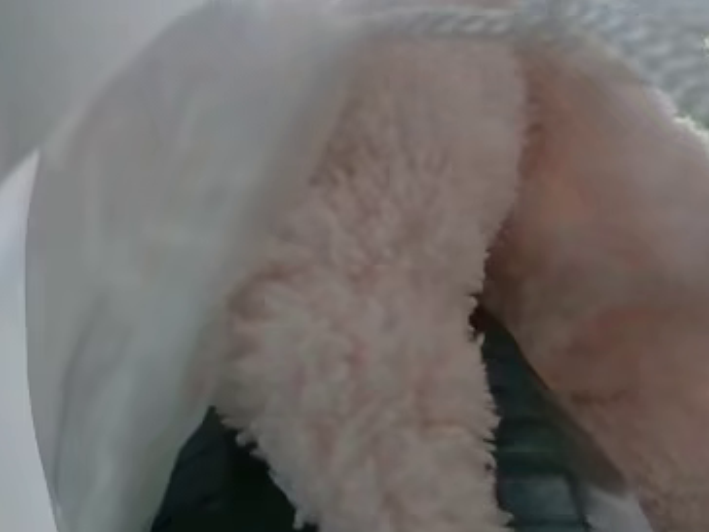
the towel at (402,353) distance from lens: 62 mm
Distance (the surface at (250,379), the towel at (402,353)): 12 mm
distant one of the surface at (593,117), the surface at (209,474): the surface at (593,117)
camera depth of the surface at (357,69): 71 mm
